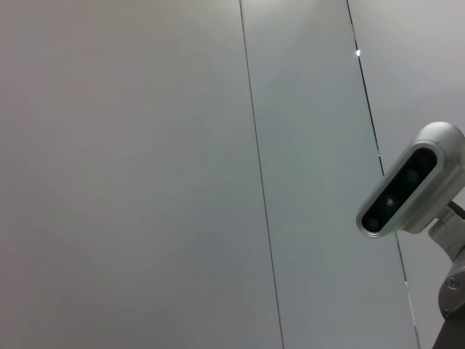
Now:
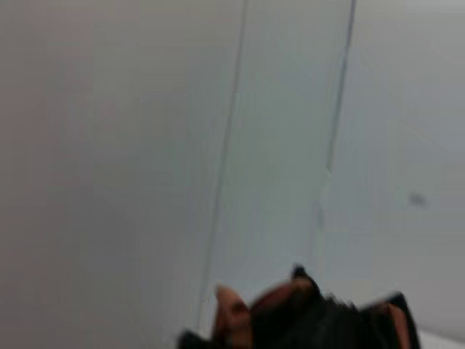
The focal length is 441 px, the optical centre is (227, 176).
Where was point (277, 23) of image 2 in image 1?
[295, 142]
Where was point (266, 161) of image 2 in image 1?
[325, 281]
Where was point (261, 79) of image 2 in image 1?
[293, 197]
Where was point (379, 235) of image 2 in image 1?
out of view
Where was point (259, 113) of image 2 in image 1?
[302, 231]
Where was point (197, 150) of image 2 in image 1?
[243, 284]
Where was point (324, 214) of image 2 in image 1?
[416, 327]
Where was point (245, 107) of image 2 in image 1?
[284, 229]
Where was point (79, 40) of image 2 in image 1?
[97, 204]
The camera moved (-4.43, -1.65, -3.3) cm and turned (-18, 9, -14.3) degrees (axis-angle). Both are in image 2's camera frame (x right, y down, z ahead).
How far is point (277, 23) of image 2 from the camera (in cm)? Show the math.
Match in image 1: (295, 142)
Lens distortion: small
With the camera's turn undone = (295, 142) rotated by (18, -9, 14.3) degrees = (252, 8)
Parallax in x = 252 - 277 = -25 px
Pixels from centre = 252 - 227 = 25 px
Depth = (focal length * move right - pixels from centre * move ahead) / parallax = (441 * (-4.43) - 25 * (-3.3)) / (-25) = (-1953.63 - (-82.5)) / (-25) = -1871.13 / (-25) = 74.8 cm
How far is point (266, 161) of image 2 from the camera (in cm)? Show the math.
Match in image 1: (325, 281)
Lens distortion: small
With the camera's turn undone = (325, 281) rotated by (18, -9, 14.3) degrees = (242, 152)
Parallax in x = 242 - 266 = -24 px
Pixels from centre = 242 - 227 = 15 px
Depth = (focal length * move right - pixels from centre * move ahead) / parallax = (441 * (-4.43) - 15 * (-3.3)) / (-24) = (-1953.63 - (-49.5)) / (-24) = -1904.13 / (-24) = 79.3 cm
